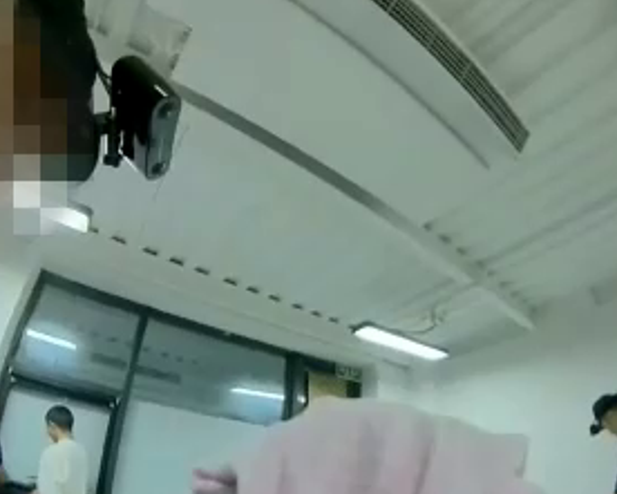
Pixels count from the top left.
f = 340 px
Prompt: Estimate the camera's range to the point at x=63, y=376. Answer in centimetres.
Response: ~226.8 centimetres

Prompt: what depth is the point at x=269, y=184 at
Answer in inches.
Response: ~85.1 inches

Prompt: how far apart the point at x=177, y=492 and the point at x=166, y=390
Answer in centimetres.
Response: ~89.8 centimetres

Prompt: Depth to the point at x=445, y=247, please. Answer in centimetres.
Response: ~243.1 centimetres

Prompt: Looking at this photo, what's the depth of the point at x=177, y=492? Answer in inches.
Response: ~88.4 inches

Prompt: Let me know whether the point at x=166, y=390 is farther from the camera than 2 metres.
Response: Yes

